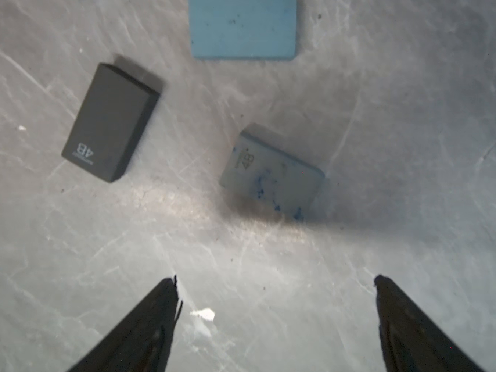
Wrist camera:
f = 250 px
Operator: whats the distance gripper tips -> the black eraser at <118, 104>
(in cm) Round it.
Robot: 10 cm in a straight line.
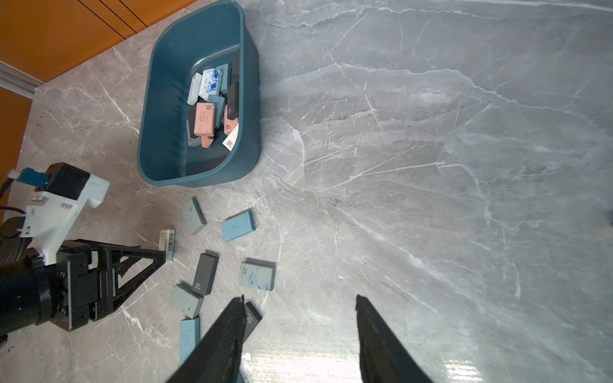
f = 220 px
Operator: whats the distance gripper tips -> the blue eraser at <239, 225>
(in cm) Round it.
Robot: 20 cm in a straight line.
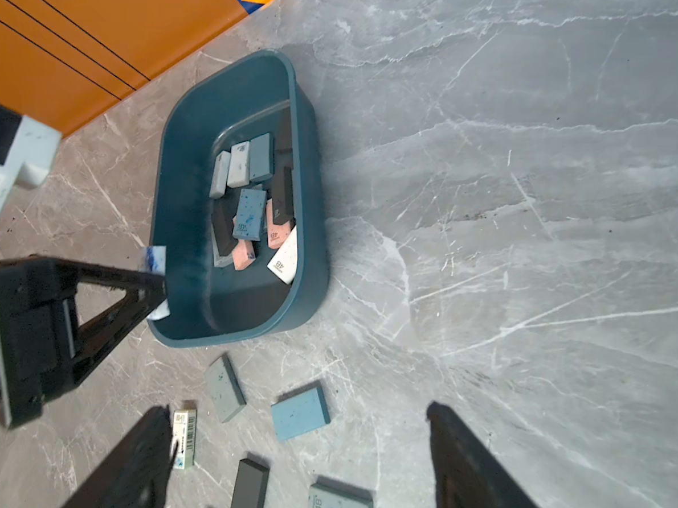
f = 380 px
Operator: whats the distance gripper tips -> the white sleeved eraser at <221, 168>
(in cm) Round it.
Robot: 34 cm in a straight line.
